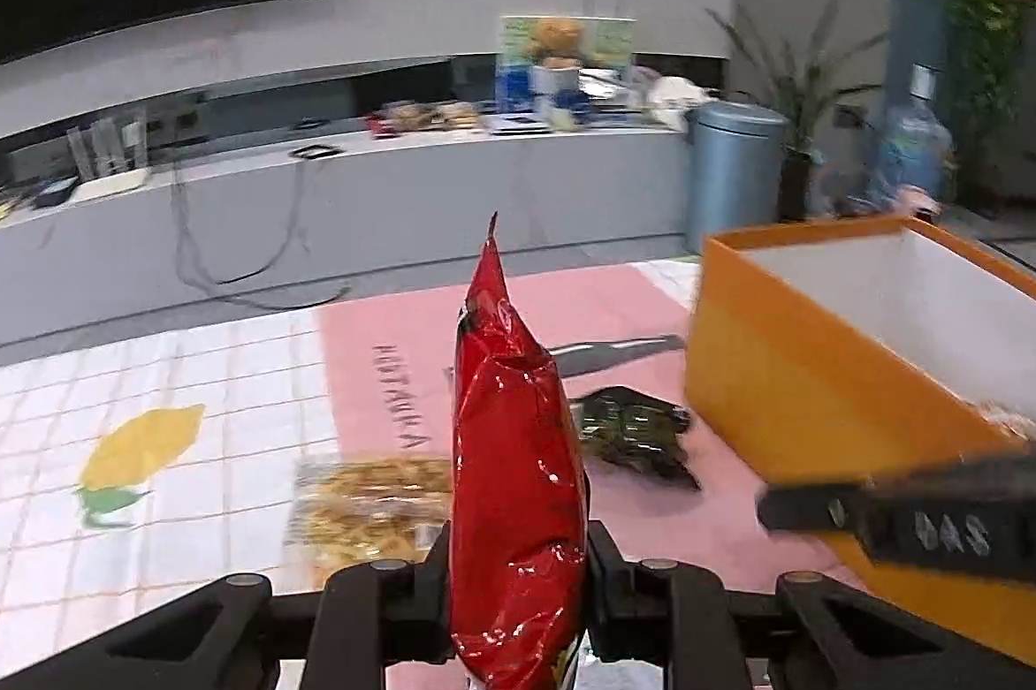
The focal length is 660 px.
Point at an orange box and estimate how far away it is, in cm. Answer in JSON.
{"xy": [793, 390], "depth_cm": 32.0}
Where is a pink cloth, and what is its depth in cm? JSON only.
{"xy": [386, 339], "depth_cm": 49.2}
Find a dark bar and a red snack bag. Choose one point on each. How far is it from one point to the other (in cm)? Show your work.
Dark bar: at (970, 524), depth ≈ 11.2 cm
Red snack bag: at (514, 480), depth ≈ 11.1 cm
Offset in the image plane ≈ 9.4 cm
Depth offset = 11.2 − 11.1 = 0.1 cm
Total distance = √(offset in the image plane² + depth offset²) = √(9.4² + 0.1²) = 9.4 cm
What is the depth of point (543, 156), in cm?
154.2
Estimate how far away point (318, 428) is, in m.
0.40
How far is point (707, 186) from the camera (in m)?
1.59
